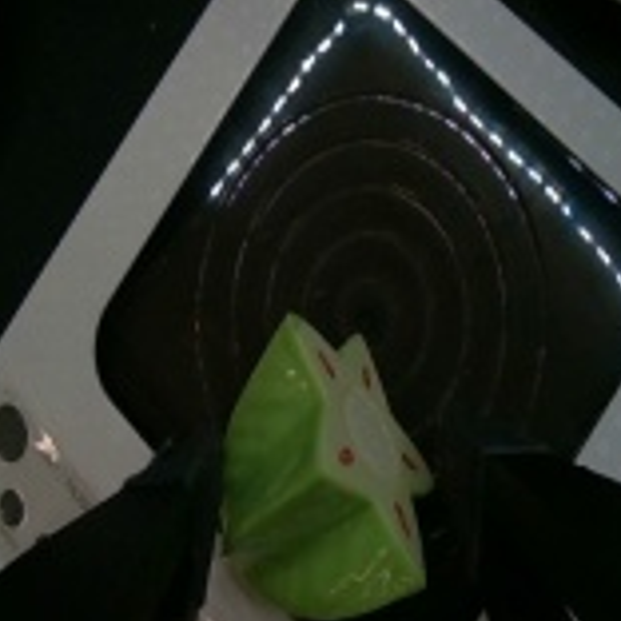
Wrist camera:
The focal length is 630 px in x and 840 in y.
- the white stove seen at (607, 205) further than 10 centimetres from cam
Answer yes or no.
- Yes
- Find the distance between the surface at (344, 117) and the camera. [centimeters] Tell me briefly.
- The scene depth at the surface at (344, 117) is 16.3 centimetres.
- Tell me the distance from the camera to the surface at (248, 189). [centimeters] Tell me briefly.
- The scene depth at the surface at (248, 189) is 16.3 centimetres.
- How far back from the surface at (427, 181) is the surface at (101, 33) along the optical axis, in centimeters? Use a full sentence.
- The distance from the camera to the surface at (101, 33) exceeds that to the surface at (427, 181) by 5.1 centimetres.
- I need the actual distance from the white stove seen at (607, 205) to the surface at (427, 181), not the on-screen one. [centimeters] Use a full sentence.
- The surface at (427, 181) lies at a distance from the white stove seen at (607, 205) of about 4.2 centimetres.
